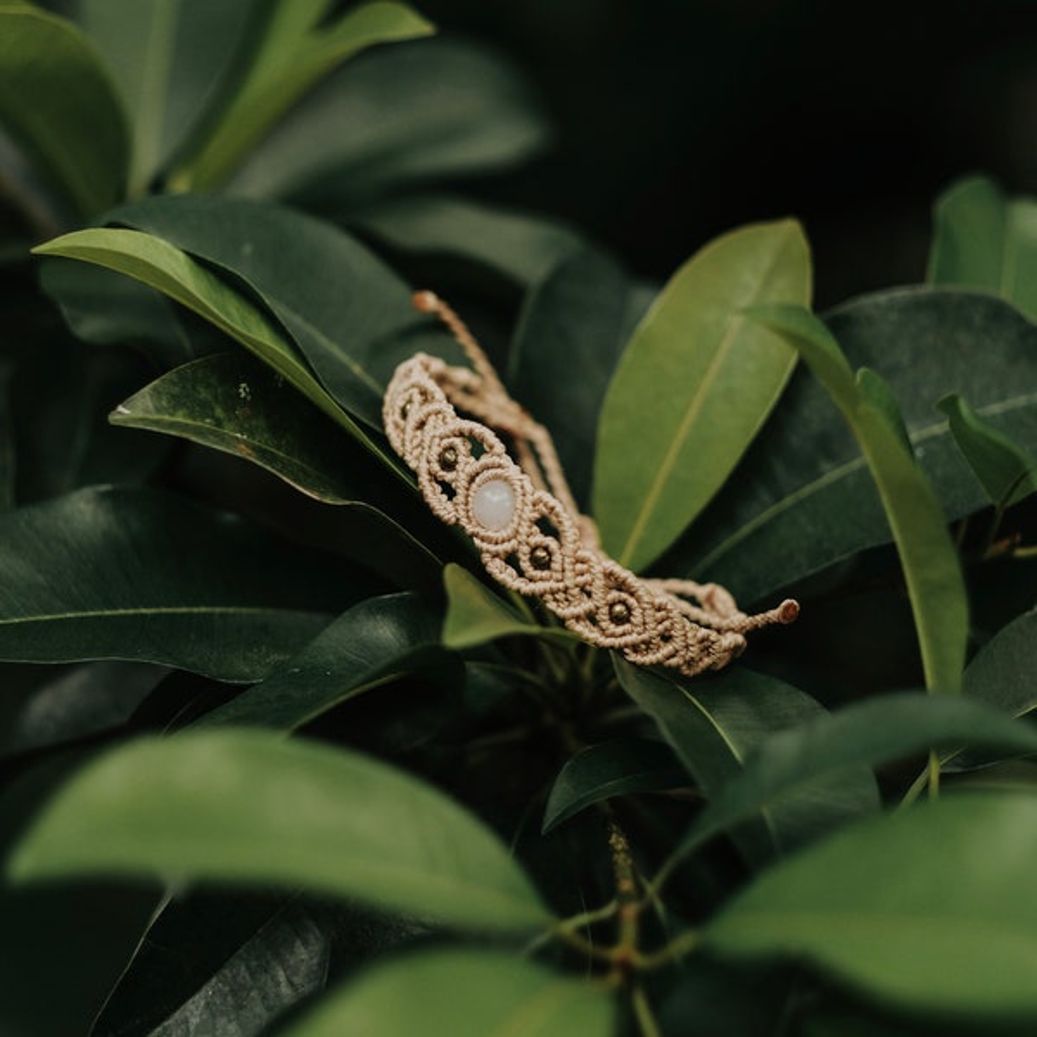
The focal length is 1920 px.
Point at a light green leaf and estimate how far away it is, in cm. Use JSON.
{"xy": [896, 500], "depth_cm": 33.0}
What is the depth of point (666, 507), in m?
0.398
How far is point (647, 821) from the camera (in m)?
0.407
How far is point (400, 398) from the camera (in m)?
0.385
